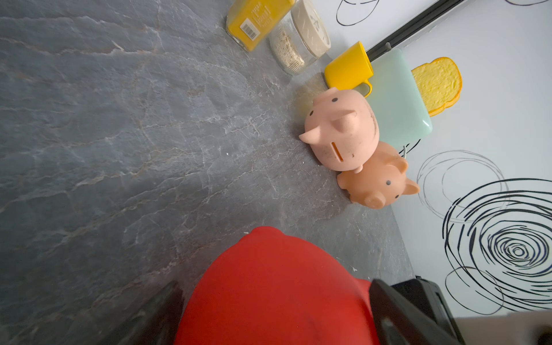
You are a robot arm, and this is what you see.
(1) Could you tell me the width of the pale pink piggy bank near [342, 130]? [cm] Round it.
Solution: It's about 10 cm across.
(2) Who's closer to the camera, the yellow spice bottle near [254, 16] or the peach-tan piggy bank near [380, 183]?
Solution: Closer: the yellow spice bottle
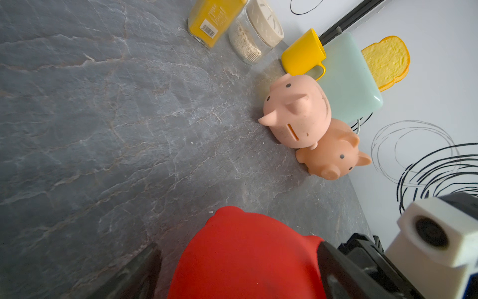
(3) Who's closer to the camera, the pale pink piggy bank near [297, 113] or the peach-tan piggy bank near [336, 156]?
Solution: Closer: the pale pink piggy bank
